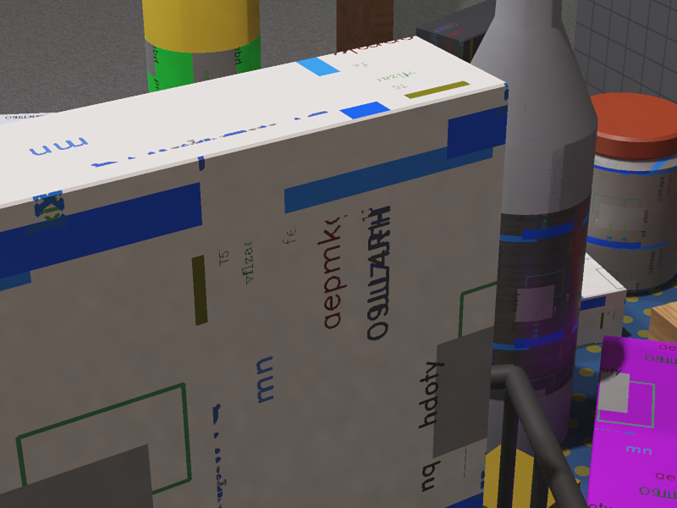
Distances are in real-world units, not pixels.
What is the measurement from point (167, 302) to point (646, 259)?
53.5 centimetres

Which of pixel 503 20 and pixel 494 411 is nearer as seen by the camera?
pixel 503 20

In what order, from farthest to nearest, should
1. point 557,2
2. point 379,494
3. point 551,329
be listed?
point 551,329
point 557,2
point 379,494

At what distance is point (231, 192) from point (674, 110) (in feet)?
1.786

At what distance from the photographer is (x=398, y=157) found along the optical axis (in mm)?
426

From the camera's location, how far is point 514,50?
0.643 meters

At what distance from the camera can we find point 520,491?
641 millimetres

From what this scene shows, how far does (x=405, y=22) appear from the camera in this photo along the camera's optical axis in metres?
3.572

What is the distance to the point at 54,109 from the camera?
10.026ft

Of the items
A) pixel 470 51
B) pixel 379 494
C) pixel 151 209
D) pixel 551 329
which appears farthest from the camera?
pixel 470 51

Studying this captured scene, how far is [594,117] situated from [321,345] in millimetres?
278

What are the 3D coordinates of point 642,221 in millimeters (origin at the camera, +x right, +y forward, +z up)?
(193, 861, 21)

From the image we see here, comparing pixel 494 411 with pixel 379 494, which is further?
pixel 494 411

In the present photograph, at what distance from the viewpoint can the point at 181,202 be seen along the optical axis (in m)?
0.390

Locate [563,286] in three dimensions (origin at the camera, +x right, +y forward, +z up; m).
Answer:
(0.115, 0.691, -0.017)

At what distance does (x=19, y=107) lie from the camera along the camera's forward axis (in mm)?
3065

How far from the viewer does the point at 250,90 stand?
0.432 metres

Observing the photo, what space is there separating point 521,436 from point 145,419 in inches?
13.87

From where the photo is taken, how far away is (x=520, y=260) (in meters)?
0.675

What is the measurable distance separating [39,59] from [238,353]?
9.962ft

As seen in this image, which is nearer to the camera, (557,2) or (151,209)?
(151,209)

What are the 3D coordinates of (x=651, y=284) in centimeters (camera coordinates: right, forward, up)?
(20.4, 88.7, -2.0)

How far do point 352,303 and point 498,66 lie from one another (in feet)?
0.794
